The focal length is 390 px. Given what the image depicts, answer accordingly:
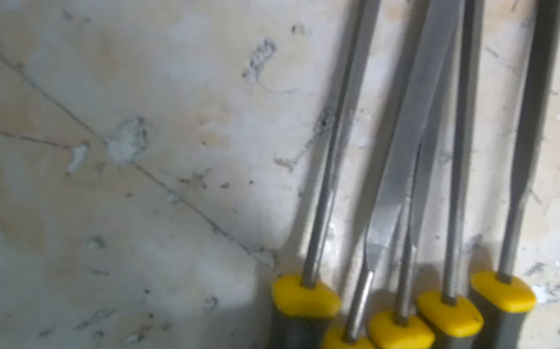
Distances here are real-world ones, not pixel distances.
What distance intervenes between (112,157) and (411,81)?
0.07m

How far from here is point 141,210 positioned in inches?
3.51

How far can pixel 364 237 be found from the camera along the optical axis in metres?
0.10

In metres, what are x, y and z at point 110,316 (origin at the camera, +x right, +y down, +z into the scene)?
(-0.040, 0.031, 0.094)

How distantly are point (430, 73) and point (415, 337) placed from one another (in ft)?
0.21

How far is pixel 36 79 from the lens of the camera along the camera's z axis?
0.252 feet

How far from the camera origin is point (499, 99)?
0.353ft

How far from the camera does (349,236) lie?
0.11 meters

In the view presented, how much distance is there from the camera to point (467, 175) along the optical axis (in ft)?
0.36

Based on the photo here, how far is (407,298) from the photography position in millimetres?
109

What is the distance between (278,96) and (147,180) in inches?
1.36

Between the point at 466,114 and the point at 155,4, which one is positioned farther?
the point at 466,114

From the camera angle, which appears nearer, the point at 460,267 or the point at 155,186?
the point at 155,186

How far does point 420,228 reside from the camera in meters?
0.11

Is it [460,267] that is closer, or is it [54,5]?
[54,5]

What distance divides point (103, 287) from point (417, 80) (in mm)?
89

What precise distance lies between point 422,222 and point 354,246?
0.02 m

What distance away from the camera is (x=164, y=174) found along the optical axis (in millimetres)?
88

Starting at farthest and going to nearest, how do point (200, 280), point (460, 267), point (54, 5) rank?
point (460, 267) > point (200, 280) > point (54, 5)

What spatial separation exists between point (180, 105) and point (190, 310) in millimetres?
48

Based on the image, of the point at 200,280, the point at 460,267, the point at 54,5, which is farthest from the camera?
the point at 460,267

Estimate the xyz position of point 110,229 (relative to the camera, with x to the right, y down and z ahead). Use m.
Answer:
(-0.038, 0.011, 0.089)

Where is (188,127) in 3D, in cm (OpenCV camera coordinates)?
(-2.0, -1.0, 8.7)
